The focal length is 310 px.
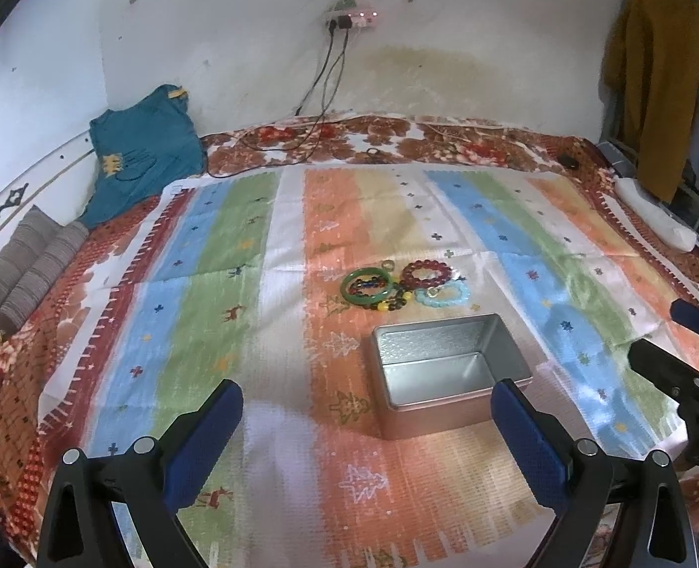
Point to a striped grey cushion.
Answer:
[19, 269]

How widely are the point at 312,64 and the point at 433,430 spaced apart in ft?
3.472

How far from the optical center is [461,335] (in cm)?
30.5

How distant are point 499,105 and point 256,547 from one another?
1326 mm

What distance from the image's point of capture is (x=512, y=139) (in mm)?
901

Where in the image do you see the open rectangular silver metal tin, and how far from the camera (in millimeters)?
(448,367), 311 millimeters

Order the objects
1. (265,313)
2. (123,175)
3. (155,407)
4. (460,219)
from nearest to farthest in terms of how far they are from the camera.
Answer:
(155,407), (265,313), (460,219), (123,175)

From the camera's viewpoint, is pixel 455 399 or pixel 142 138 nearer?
pixel 455 399

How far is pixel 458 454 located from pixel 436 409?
0.065 m

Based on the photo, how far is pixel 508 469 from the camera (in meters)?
0.214

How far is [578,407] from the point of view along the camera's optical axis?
0.791ft

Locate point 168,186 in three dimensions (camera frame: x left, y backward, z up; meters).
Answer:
(0.494, -0.697, 0.269)

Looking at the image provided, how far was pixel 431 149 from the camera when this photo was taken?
847mm

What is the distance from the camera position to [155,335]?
1.140ft

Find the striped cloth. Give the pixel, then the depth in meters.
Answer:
(243,318), 0.372 meters

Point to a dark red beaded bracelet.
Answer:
(426,271)

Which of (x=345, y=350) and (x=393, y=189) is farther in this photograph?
(x=393, y=189)

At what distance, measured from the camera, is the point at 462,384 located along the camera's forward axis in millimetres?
295

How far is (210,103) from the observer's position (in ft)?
2.857

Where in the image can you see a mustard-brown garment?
[660, 79]

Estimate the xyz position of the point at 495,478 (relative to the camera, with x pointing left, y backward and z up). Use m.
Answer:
(-0.129, -0.210, -0.174)

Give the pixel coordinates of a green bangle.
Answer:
(365, 284)

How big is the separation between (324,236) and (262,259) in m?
0.114
